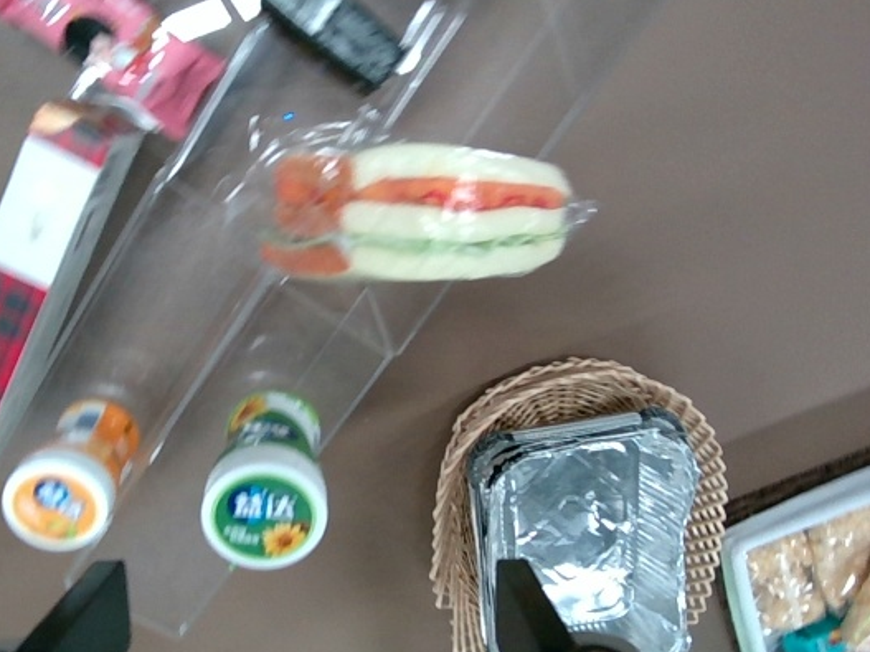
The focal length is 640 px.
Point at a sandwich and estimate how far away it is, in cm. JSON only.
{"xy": [395, 210], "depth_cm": 22.2}
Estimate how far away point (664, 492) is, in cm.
47.7
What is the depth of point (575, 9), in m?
0.425
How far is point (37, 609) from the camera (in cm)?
56.4
